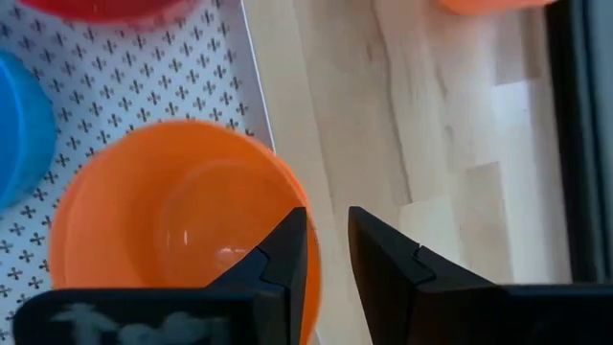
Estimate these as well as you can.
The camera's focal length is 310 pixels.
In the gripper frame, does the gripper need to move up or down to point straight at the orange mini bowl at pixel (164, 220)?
down
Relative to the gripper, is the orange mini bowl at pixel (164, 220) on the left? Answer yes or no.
yes
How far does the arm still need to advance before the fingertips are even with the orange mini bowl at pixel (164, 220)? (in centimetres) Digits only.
6.6
